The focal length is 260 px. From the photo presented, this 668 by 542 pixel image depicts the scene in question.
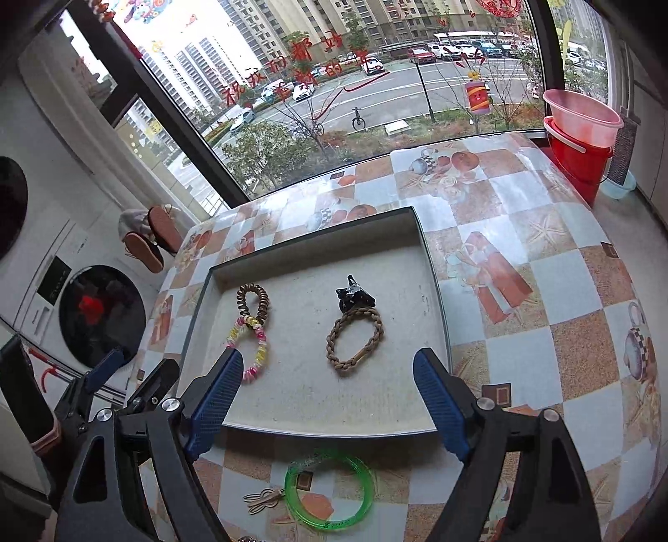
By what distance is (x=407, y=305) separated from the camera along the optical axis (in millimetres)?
227

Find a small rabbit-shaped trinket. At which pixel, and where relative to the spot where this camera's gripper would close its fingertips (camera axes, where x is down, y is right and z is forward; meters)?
(263, 500), offset (0.164, -0.060, 0.041)

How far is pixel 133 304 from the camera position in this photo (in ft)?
3.31

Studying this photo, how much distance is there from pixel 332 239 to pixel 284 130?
0.98m

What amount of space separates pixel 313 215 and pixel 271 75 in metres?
0.87

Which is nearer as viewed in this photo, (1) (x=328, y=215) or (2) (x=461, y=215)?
(2) (x=461, y=215)

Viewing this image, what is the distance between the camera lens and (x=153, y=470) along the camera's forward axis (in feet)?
0.76

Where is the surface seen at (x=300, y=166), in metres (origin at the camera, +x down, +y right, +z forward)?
(-0.584, -0.129, 1.170)

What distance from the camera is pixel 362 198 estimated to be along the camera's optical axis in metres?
0.34

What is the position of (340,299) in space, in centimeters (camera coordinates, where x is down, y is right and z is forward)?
(1.5, 1.3, 26.2)

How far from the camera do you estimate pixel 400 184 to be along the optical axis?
0.33 m

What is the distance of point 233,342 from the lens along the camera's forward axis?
0.28 metres

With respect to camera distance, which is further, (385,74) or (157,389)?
(385,74)

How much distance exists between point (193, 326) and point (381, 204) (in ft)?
0.97

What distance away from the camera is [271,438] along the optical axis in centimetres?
20.8

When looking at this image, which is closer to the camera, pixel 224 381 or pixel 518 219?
pixel 224 381

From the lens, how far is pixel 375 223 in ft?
0.87

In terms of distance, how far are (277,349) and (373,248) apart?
0.493 feet

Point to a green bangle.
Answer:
(330,492)
